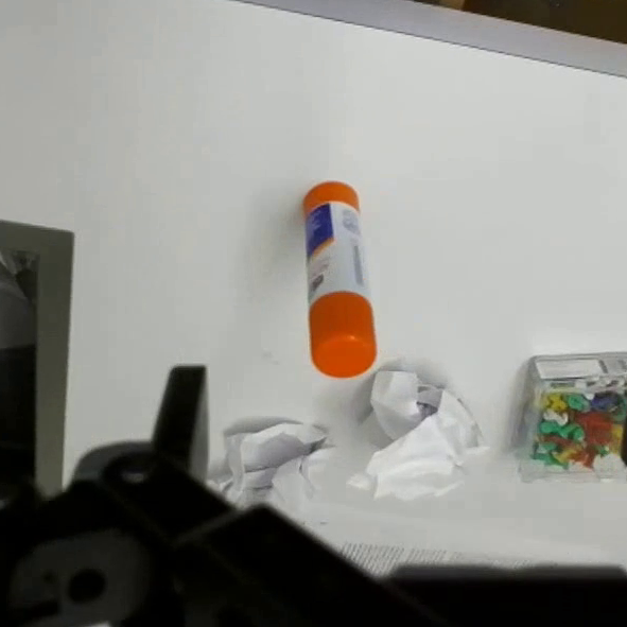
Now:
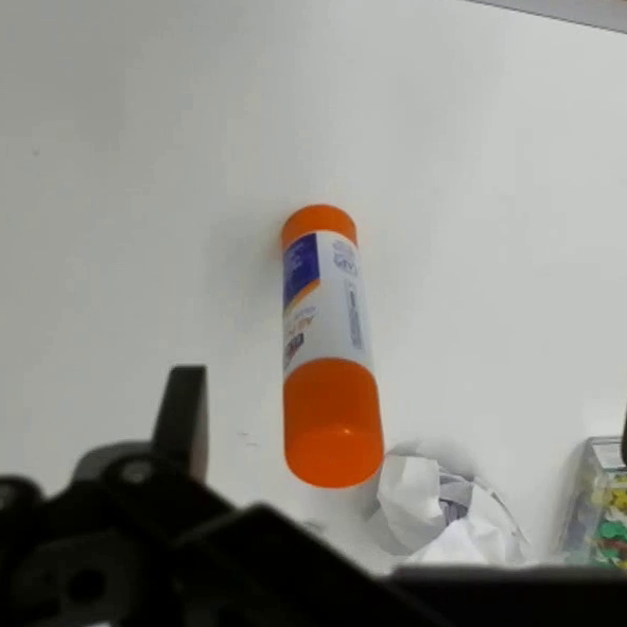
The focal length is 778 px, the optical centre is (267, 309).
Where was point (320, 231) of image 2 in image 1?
[333, 202]
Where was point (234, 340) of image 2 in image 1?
[267, 281]
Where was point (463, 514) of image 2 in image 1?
[434, 411]
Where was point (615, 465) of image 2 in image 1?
[551, 376]
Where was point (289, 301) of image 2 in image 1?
[311, 251]
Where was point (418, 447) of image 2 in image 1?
[402, 364]
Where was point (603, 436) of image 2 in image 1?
[544, 355]
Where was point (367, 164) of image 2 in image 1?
[367, 153]
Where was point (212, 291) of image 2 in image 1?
[250, 244]
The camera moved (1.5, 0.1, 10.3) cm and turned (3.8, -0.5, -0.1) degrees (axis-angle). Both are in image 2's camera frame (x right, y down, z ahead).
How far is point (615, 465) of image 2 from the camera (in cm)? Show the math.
In image 1: (551, 376)
Lens distortion: small
Corrected for the turn = (551, 376) rotated by (-3.8, 0.5, 0.1) degrees = (561, 429)
Disparity in x = 561 - 615 = -54 px
Pixels from centre = 561 - 267 = 294 px
Depth = (focal length · move right - pixels from centre · move ahead) / disparity = (778 · 1.5 - 294 · 10.3) / (-54) = (1167 - 3028.2) / (-54) = -1861.2 / (-54) = 34.5 cm
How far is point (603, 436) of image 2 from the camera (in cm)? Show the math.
In image 1: (544, 355)
Lens distortion: small
Corrected for the turn = (544, 355) rotated by (-3.8, 0.5, 0.1) degrees = (553, 408)
Disparity in x = 553 - 603 = -50 px
Pixels from centre = 553 - 267 = 286 px
Depth = (focal length · move right - pixels from centre · move ahead) / disparity = (778 · 1.5 - 286 · 10.3) / (-50) = (1167 - 2945.8) / (-50) = -1778.8 / (-50) = 35.6 cm
